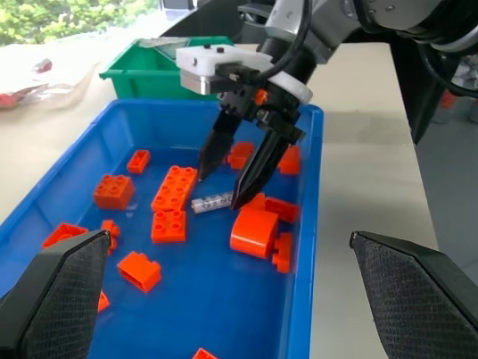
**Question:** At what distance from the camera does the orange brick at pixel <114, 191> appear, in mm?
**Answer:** 325 mm

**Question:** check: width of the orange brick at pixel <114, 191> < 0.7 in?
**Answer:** Nope

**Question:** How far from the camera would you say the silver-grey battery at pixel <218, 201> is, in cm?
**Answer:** 31.8 cm

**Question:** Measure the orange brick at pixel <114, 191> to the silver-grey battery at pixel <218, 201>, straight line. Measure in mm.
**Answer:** 96 mm

